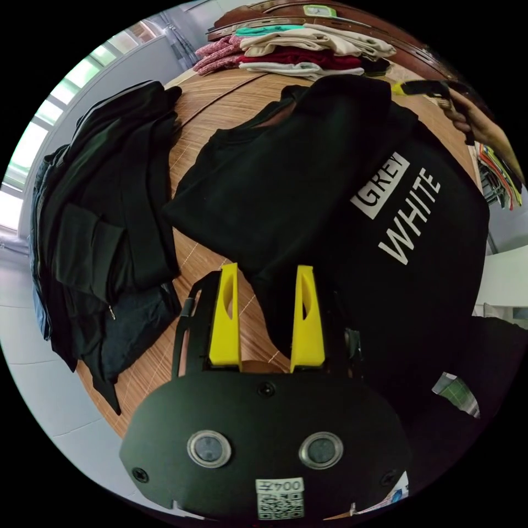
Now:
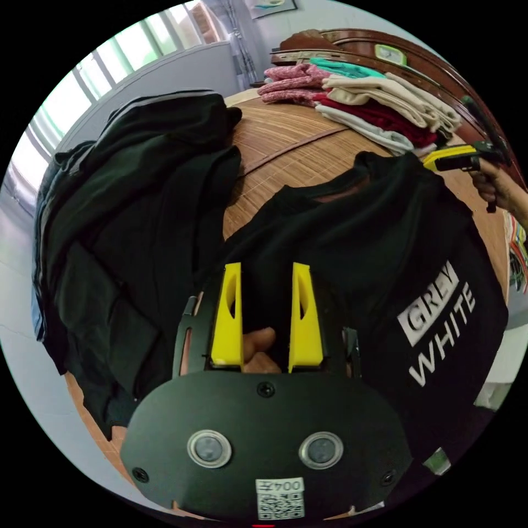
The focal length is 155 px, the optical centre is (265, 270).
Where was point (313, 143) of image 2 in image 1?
[237, 91]
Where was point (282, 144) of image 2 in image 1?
[211, 99]
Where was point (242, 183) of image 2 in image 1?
[180, 132]
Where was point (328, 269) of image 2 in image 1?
[234, 150]
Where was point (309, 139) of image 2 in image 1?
[232, 89]
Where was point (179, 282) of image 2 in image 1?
[137, 194]
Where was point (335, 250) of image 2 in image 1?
[238, 138]
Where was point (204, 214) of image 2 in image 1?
[154, 156]
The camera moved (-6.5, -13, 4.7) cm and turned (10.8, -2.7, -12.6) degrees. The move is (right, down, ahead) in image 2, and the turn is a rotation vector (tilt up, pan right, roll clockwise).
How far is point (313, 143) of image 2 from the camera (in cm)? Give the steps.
In image 1: (237, 91)
Lens distortion: too large to triangulate
Estimated depth ~ 23.5 cm
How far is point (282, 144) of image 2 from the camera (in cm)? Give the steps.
In image 1: (211, 99)
Lens distortion: too large to triangulate
Estimated depth ~ 24.3 cm
